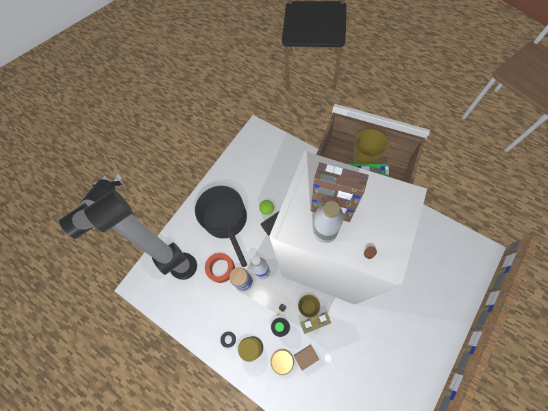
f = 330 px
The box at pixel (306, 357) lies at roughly 117 centimetres from the camera.
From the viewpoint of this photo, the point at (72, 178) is 253 centimetres away.
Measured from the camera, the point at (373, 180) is 79 centimetres away.
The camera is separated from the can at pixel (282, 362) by 118 centimetres.
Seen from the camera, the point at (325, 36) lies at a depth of 226 centimetres.
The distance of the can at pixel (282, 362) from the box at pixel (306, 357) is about 9 centimetres.
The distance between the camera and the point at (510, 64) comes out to 207 centimetres.
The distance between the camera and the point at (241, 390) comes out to 119 centimetres.
